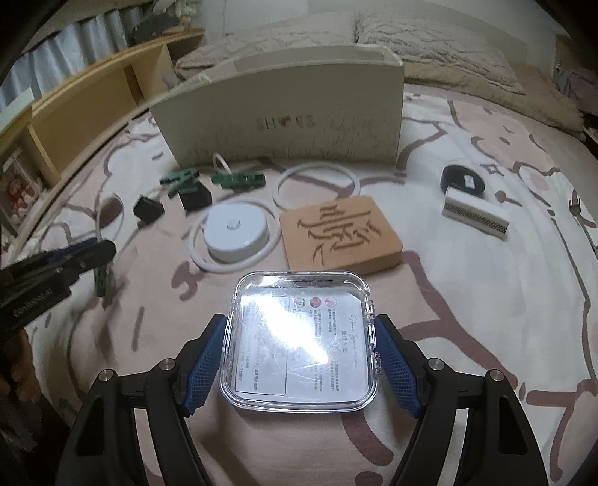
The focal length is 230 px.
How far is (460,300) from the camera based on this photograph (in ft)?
0.398

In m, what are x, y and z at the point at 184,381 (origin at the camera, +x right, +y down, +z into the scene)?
(-0.041, 0.048, 0.064)

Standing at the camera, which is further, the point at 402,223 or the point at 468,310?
the point at 402,223

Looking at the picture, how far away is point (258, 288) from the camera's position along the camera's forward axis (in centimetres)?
12.2

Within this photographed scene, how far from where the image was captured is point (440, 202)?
0.600ft

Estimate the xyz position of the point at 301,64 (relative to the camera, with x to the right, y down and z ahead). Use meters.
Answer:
(0.002, -0.160, 0.163)

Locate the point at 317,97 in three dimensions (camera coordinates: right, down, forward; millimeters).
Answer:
(17, -138, 188)

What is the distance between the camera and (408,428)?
80mm

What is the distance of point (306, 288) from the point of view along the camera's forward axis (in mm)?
122

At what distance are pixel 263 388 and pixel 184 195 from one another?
0.598ft

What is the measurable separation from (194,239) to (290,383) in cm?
14.2

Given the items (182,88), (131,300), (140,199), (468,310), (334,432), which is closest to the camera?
(334,432)

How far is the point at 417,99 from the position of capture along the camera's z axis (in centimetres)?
33.1

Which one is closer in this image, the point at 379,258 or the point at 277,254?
the point at 379,258

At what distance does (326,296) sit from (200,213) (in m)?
0.155

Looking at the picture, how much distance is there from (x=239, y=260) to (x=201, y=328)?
56 mm

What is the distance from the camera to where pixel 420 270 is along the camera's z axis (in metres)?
0.141

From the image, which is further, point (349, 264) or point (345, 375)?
point (349, 264)

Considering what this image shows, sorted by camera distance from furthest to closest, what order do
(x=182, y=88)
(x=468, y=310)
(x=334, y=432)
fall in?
(x=182, y=88), (x=468, y=310), (x=334, y=432)

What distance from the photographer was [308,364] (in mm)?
97

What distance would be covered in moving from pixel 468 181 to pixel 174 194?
31.8 cm

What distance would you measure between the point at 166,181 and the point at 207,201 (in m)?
0.090

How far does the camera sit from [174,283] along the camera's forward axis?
0.518 ft
